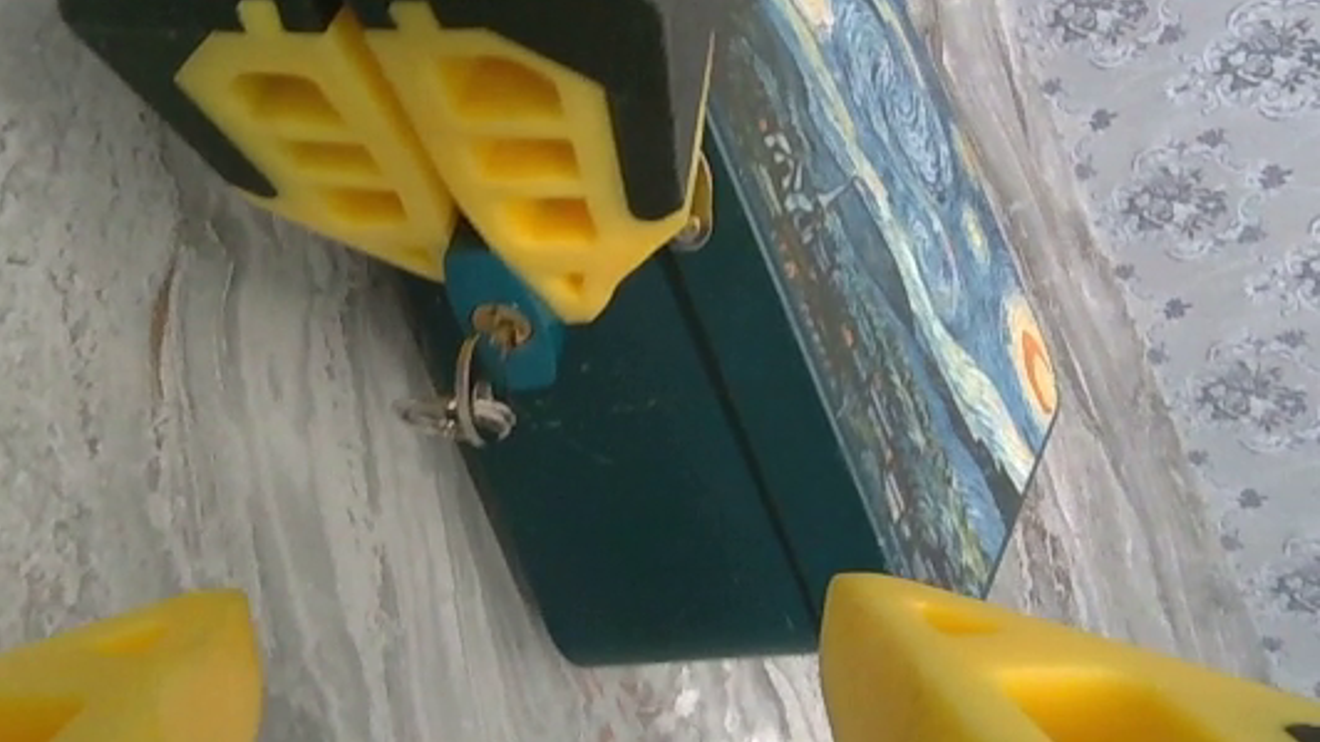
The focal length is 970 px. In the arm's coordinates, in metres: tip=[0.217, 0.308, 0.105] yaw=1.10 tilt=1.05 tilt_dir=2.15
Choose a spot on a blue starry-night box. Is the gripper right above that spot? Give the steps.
Blue starry-night box: pixel (810, 398)
Where the gripper would land: (170, 654)
Error right in the image ≈ 0.057 m
Error up in the image ≈ 0.034 m
Image right, in the arm's axes = (cos(yaw), sin(yaw)) = (cos(1.10), sin(1.10)) = (0.454, 0.891)
Image up, in the arm's axes = (-sin(yaw), cos(yaw)) = (-0.891, 0.454)
Move = error right * image right + error up * image up = 0.057 * (0.454, 0.891) + 0.034 * (-0.891, 0.454) = (-0.004, 0.066) m
Target = tip + move = (0.217, 0.308) + (-0.004, 0.066) = (0.213, 0.374) m
Length of the move = sqrt((-0.004)^2 + 0.066^2) = 0.066 m
Lined up (within 0.02 m)? 0.066 >= 0.02, so no
